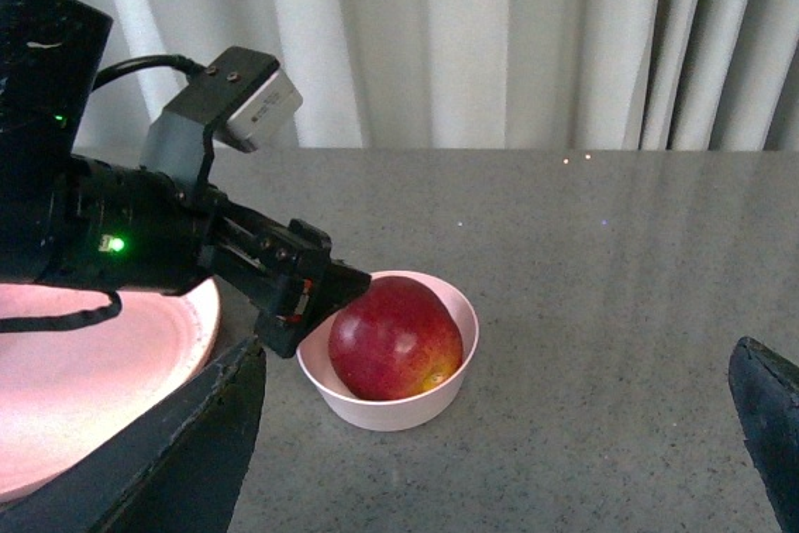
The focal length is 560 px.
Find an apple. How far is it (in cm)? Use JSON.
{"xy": [396, 346], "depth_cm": 34.1}
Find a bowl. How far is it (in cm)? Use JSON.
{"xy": [381, 416], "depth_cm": 35.0}
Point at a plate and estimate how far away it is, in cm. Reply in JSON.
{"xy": [73, 385], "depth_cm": 39.0}
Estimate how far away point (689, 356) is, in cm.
41.9
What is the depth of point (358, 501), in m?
0.324
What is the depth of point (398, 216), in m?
0.588
